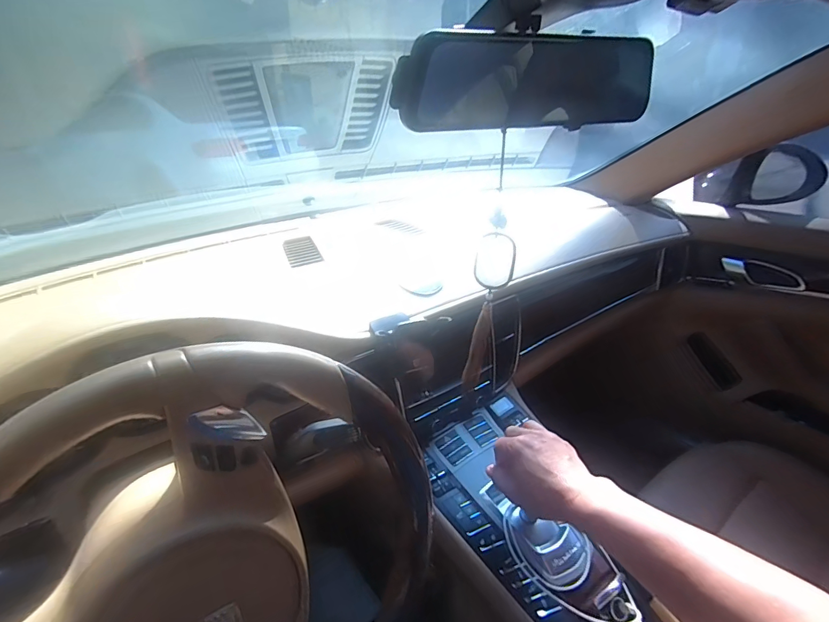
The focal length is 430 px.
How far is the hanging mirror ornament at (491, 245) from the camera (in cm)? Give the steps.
Edge pixels: (507, 129), (470, 392)
Real span ≈ 32.4 cm
Span in the image = √((507 - 470)² + (392 - 129)²) = 266 px
Depth = focal length · real span / span in the image = 430 · 32.4 / 266 = 52.4 cm
